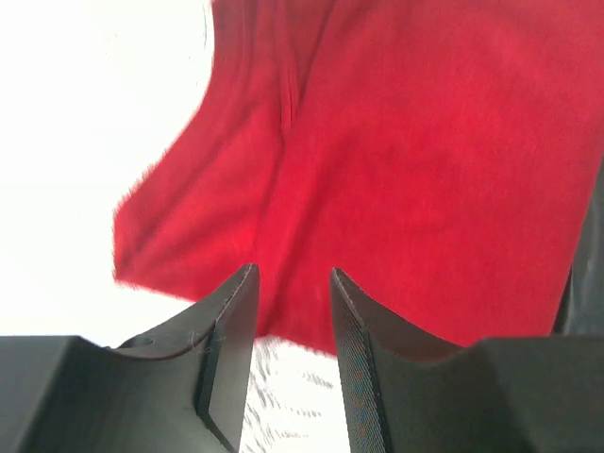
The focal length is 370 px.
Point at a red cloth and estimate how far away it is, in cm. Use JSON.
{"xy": [410, 145], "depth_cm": 21.0}
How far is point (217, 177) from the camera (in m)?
0.223
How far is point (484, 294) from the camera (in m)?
0.201
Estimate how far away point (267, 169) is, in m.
0.223
